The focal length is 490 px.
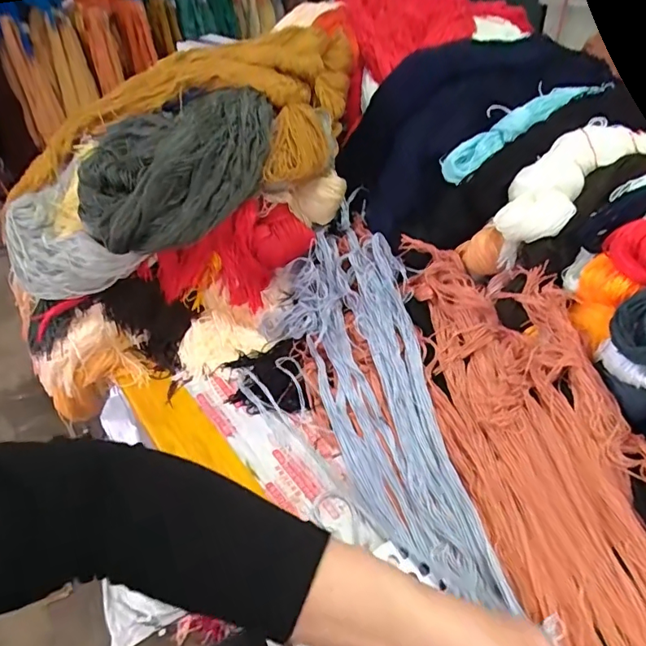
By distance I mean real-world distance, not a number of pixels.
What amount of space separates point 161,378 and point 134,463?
0.31 metres

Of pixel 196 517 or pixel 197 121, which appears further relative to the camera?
pixel 197 121

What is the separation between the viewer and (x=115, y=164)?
55.2cm

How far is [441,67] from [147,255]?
45.7 centimetres

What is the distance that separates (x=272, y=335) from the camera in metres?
0.66

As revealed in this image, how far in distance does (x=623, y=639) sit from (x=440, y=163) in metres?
0.51

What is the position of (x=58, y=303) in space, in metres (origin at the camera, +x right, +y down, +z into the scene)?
(-0.317, -0.024, 0.595)

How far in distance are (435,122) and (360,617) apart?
1.948 ft

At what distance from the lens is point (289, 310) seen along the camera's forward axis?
665 mm

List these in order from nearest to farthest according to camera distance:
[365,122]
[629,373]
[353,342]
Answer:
[629,373] → [353,342] → [365,122]

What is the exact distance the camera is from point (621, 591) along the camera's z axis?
36.4 cm

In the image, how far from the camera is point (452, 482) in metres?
0.46

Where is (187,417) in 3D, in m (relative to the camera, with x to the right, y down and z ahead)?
(-0.158, 0.111, 0.578)

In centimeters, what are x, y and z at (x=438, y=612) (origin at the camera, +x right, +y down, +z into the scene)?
(6.6, 16.4, 28.1)

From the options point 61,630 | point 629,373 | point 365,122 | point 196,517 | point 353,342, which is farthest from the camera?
point 61,630

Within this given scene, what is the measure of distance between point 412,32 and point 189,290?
1.649 ft

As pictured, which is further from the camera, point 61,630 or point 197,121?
point 61,630

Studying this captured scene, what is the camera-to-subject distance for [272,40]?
0.70 meters

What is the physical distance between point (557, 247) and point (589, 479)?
0.771 feet

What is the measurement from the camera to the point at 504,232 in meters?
0.53

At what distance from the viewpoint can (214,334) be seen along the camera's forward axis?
2.126 ft

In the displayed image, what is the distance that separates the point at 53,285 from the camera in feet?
1.89
